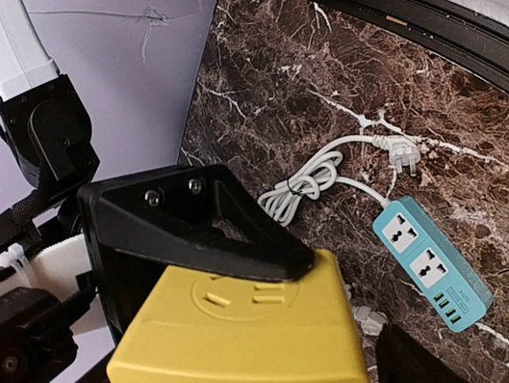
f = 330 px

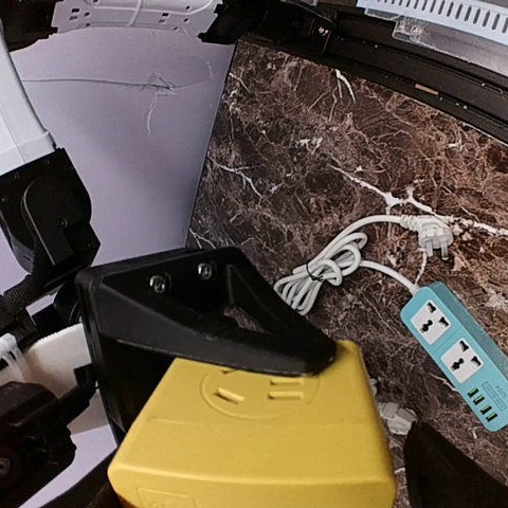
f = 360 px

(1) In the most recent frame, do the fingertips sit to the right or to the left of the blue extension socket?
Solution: Left.
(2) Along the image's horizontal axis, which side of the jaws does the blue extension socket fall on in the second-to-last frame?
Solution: Right.
